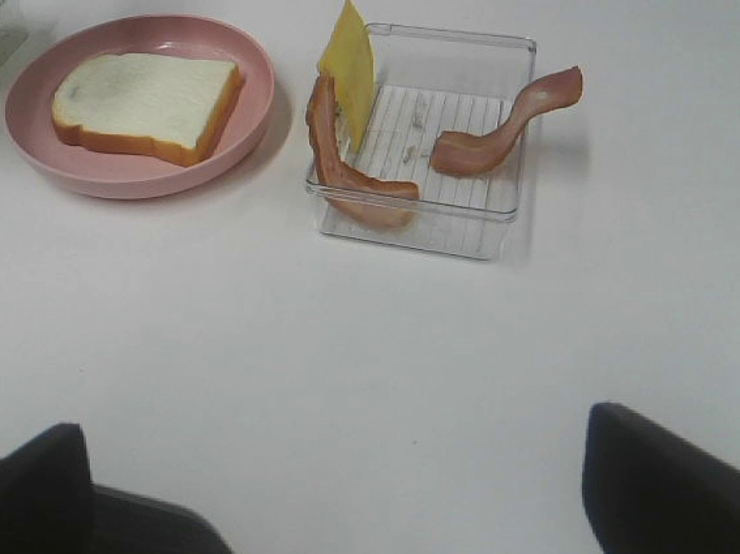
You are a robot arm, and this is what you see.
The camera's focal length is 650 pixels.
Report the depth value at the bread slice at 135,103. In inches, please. 19.2
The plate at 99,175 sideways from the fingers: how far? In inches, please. left: 6.2
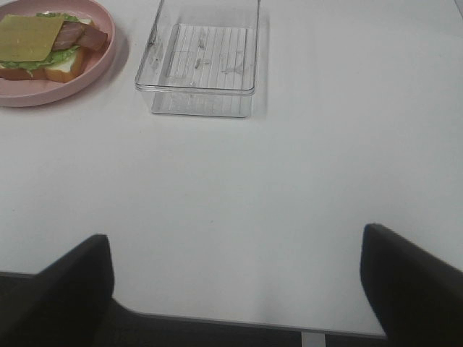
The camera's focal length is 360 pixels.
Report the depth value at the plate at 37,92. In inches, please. 17.4
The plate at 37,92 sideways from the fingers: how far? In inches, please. left: 9.0
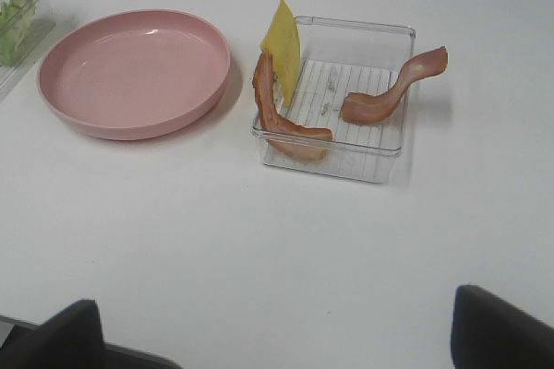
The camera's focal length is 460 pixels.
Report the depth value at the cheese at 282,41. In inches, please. 17.8
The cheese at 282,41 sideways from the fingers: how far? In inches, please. right: 0.8
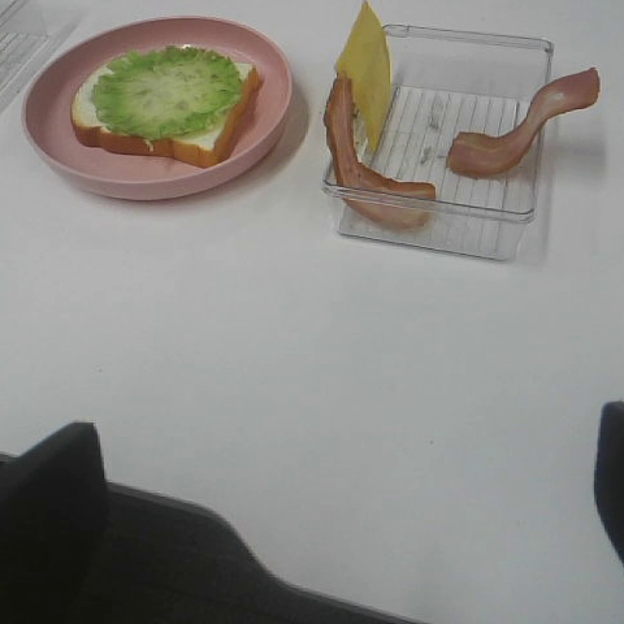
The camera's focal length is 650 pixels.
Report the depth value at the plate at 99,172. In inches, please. 18.8
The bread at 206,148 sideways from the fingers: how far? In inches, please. left: 3.5
